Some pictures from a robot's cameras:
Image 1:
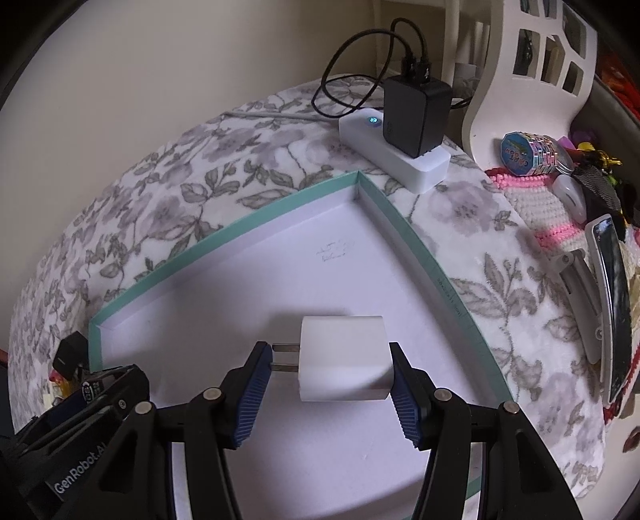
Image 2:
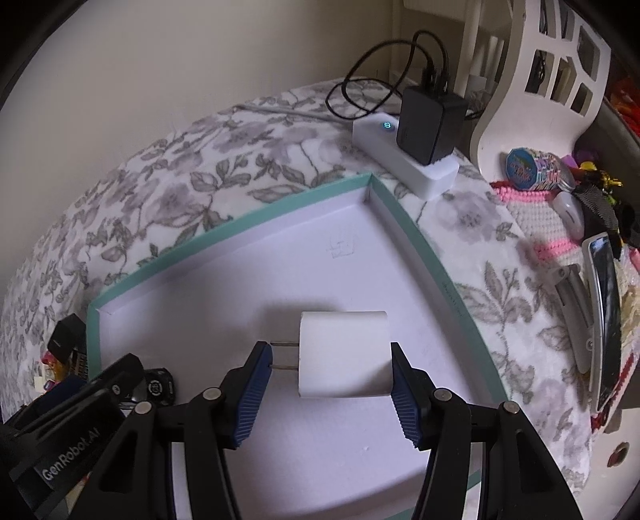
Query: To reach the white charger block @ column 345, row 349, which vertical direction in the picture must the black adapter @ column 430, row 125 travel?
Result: Down
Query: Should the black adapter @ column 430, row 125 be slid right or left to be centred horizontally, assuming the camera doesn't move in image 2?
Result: Left
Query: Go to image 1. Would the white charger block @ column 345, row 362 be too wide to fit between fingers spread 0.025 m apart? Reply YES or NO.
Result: YES
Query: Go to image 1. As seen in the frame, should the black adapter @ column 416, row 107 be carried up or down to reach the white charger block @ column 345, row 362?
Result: Down
